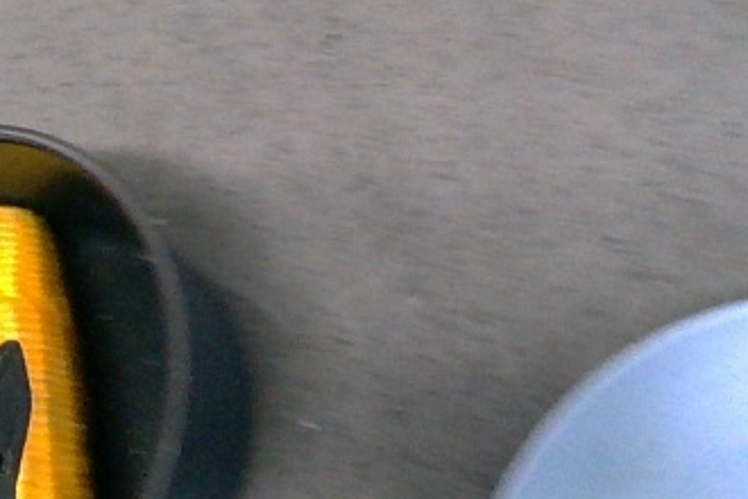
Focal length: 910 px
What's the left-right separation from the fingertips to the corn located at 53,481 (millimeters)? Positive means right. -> -88
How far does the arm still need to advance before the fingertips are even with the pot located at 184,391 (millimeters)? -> 101
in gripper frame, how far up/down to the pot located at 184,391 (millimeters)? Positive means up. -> -103
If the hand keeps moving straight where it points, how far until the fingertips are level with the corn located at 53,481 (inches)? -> 4.8
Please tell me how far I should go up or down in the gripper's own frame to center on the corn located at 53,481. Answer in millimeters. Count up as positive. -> -162
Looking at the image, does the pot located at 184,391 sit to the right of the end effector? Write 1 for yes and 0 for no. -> 0
